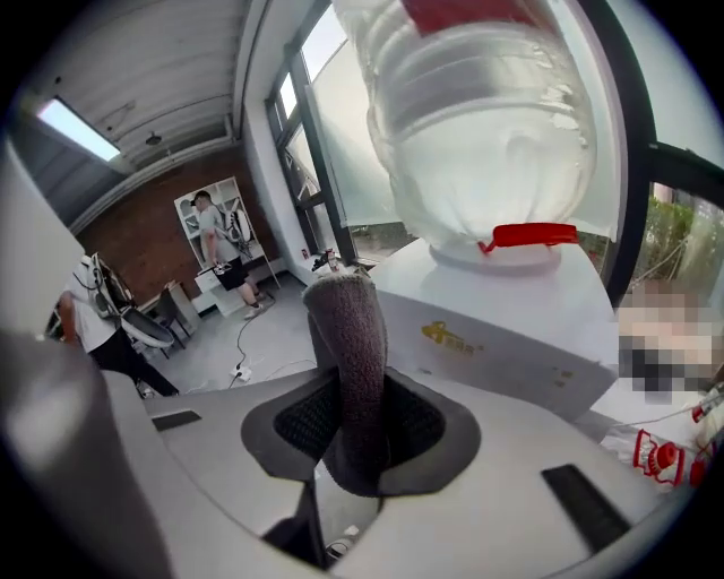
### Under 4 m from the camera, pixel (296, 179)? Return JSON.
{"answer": true}

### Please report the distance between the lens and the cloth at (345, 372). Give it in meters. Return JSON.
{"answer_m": 0.09}

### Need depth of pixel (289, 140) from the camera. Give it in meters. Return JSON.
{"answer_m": 1.51}

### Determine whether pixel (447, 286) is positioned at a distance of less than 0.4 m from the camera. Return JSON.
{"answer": true}

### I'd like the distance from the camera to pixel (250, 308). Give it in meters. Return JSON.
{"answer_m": 2.15}

